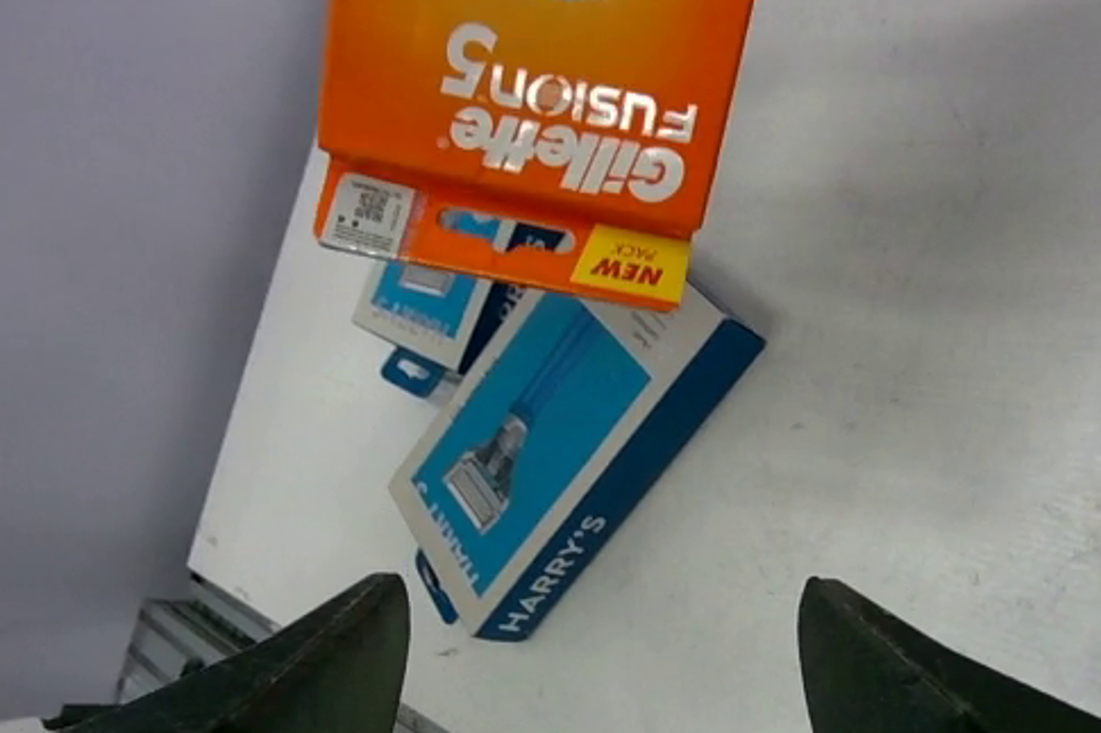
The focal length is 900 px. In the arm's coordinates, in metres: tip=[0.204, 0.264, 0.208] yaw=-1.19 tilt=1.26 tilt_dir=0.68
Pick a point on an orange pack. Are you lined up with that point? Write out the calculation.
Orange pack: at (525, 76)
Going straight down, the gripper lands at: (1007, 653)
Error right in the image: about -0.034 m
Error up in the image: about 0.129 m
Image right, in the arm's axes = (cos(yaw), sin(yaw)) = (cos(-1.19), sin(-1.19)) = (0.372, -0.928)
Image up, in the arm's axes = (-sin(yaw), cos(yaw)) = (0.928, 0.372)
Move = error right * image right + error up * image up = -0.034 * (0.372, -0.928) + 0.129 * (0.928, 0.372) = (0.107, 0.080) m
Goal = tip + move = (0.204, 0.264) + (0.107, 0.080) = (0.311, 0.344) m
Distance to move = sqrt(0.107^2 + 0.080^2) = 0.134 m
Lined up (within 0.02 m)? 0.134 >= 0.02, so no
